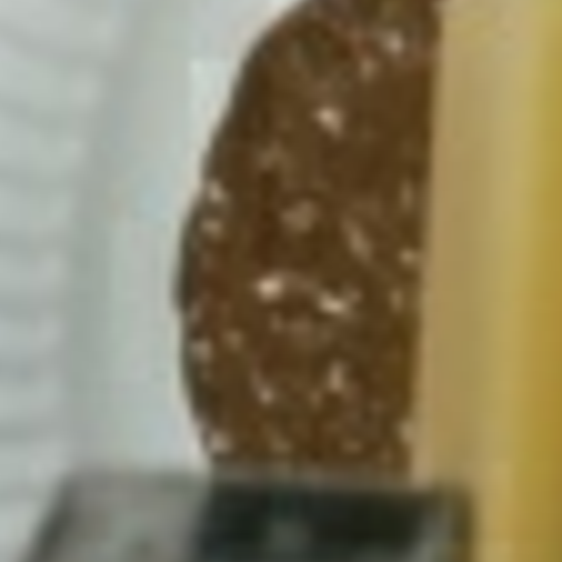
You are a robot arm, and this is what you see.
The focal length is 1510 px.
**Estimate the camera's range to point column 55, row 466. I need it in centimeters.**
19

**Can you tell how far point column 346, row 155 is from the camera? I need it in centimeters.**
14

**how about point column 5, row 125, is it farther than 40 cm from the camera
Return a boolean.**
False

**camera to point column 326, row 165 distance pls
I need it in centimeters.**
14

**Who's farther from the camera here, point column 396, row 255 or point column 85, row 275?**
point column 85, row 275

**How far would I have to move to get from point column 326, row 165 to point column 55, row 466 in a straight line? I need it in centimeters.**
6

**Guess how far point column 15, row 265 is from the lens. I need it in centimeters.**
18

